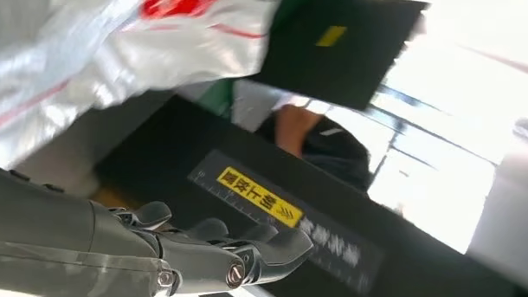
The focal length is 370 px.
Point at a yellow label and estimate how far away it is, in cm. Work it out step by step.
Pixel: (231, 177)
Edge pixels: (222, 172), (298, 220)
Size in pixels = √((298 - 222)² + (220 - 172)²) = 90 px
Physical size ≈ 9.2 cm
Distance from the camera = focal length · physical size / size in pixels = 370 · 9.2 / 90 = 37.8 cm
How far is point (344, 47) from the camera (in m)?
0.59
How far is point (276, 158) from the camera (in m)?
0.41
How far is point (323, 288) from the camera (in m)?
0.33
